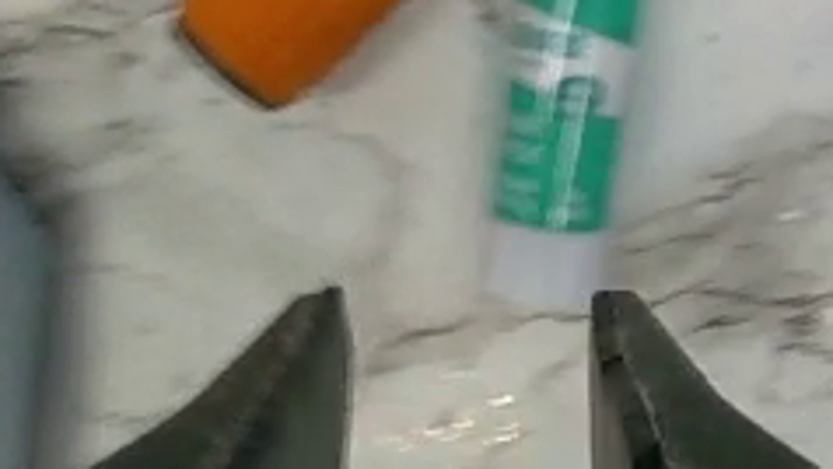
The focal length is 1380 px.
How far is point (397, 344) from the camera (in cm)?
23.1
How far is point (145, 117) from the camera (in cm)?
22.7
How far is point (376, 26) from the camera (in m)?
0.204
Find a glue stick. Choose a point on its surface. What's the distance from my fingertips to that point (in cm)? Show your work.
Where the fingertips would meet: at (468, 326), depth ≈ 14.9 cm
Glue stick: at (575, 50), depth ≈ 20.3 cm
Ahead = object depth - fingertip depth = 20.3 - 14.9 = 5.4 cm
Right of the fingertips ≈ 1.4 cm
Down from the fingertips ≈ -3.4 cm
Total distance = √(ahead² + right² + down²) = √(5.4² + 1.4² + (-3.4)²) = 6.5 cm
